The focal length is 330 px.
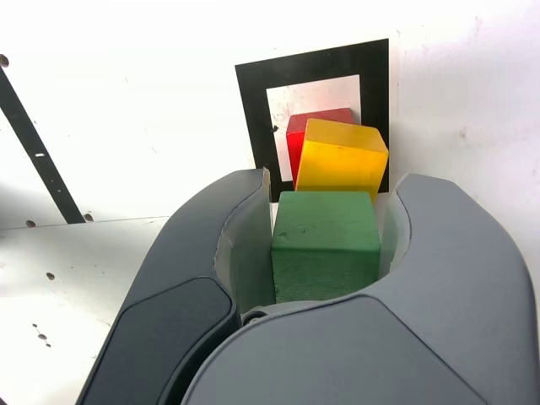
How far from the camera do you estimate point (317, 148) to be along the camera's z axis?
15.9 cm

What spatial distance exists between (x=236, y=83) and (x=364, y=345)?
202mm

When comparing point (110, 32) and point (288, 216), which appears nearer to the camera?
point (288, 216)

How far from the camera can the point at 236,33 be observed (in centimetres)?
20.8

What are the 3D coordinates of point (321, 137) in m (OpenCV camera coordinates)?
(0.027, -0.032, 0.164)

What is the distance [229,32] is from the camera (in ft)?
0.683

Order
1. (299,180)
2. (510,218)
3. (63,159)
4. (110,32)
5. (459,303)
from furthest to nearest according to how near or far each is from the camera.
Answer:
(63,159), (510,218), (110,32), (299,180), (459,303)

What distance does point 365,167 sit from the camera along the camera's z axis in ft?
0.521

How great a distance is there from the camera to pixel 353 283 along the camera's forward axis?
0.121 meters

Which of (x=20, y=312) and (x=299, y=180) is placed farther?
(x=20, y=312)

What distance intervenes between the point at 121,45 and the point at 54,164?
122 millimetres

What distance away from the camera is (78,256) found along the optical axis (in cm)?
32.7

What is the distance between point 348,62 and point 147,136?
0.154 m

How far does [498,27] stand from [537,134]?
77 millimetres

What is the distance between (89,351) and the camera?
16.08 inches

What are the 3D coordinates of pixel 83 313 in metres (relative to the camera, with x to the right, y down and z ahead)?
(-0.209, 0.126, 0.371)

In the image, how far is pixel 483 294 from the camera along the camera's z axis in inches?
2.43

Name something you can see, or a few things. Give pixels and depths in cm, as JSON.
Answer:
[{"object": "yellow cube", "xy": [341, 158], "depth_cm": 15.9}, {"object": "green cube", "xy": [326, 245], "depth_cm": 11.8}]
